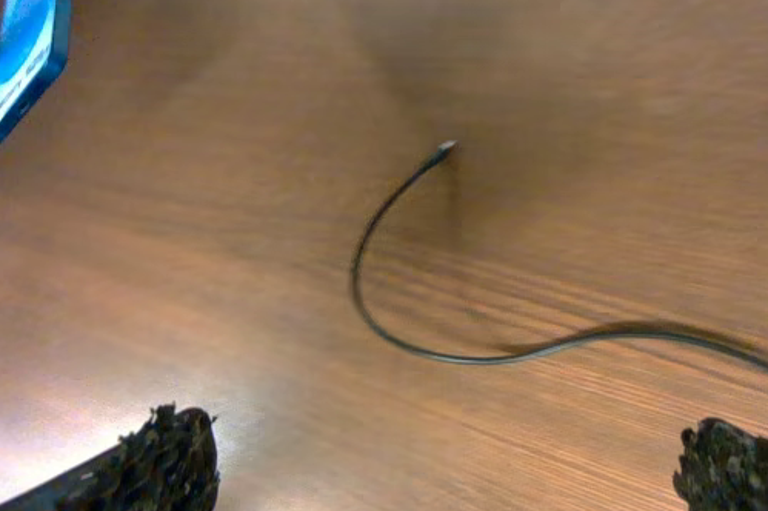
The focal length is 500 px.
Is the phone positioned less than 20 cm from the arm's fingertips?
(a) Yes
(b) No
b

